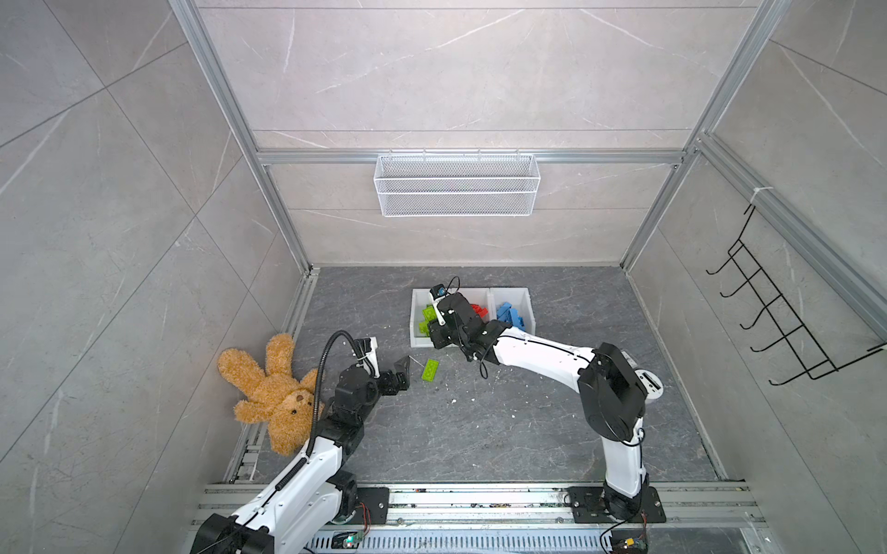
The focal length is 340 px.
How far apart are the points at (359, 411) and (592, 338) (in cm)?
73.0
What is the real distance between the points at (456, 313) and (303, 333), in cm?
60.4
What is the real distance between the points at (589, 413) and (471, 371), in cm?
46.5
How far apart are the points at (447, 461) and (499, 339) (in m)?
0.38
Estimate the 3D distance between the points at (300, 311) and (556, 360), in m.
0.89
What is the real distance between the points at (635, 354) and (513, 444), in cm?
46.7
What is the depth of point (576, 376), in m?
0.52
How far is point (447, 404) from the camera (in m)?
0.90
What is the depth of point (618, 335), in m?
1.05
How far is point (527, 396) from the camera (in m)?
0.92
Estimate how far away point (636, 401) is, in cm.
52.4
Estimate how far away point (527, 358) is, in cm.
59.7
